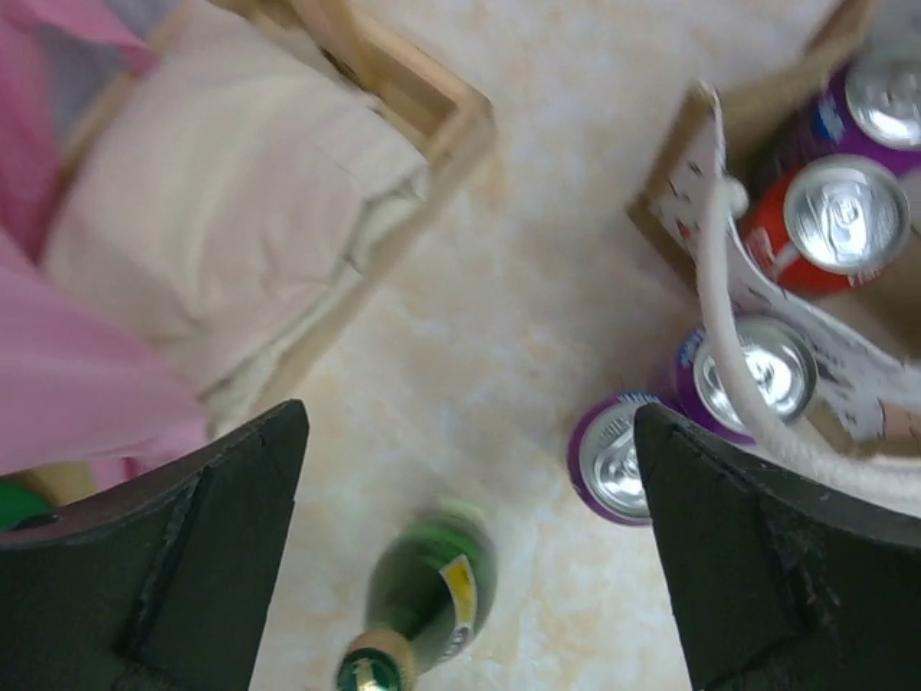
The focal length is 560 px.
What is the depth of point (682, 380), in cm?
26.8
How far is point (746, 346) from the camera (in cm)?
26.0
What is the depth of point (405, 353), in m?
0.399
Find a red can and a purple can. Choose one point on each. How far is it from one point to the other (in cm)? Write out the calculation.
Red can: pixel (832, 222), depth ≈ 25.8 cm
Purple can: pixel (779, 356), depth ≈ 25.6 cm
Gap in the image plane ≈ 6.7 cm
Depth gap = 25.8 - 25.6 = 0.2 cm
Total distance = √(gap in the image plane² + depth gap²) = √(6.7² + 0.2²) = 6.7 cm
